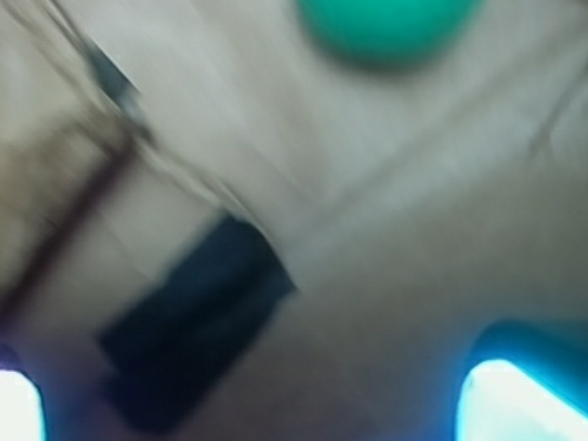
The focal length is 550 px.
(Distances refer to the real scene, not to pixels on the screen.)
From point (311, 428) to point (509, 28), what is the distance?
0.11m

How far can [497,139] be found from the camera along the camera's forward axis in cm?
13.6

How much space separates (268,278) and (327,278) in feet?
0.05

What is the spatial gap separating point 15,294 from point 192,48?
0.245 feet

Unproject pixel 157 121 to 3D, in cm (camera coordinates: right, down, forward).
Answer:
(-3.2, -2.4, 12.8)

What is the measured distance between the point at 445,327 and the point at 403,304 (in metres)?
0.01

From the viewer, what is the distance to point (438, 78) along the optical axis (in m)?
0.13

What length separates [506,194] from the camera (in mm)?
137

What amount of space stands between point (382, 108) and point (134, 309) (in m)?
0.08

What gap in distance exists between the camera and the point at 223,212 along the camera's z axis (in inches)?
5.21

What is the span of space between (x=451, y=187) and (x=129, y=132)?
0.259 ft

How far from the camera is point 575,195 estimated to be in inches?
5.30

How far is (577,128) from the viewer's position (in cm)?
13.3

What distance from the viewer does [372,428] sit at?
141mm

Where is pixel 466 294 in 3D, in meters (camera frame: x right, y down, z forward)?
(0.042, 0.018, 0.138)

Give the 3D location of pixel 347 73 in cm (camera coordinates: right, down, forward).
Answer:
(1.3, -3.6, 13.2)

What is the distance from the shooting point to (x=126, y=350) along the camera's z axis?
5.25 inches

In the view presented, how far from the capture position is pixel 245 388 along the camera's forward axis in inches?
5.44
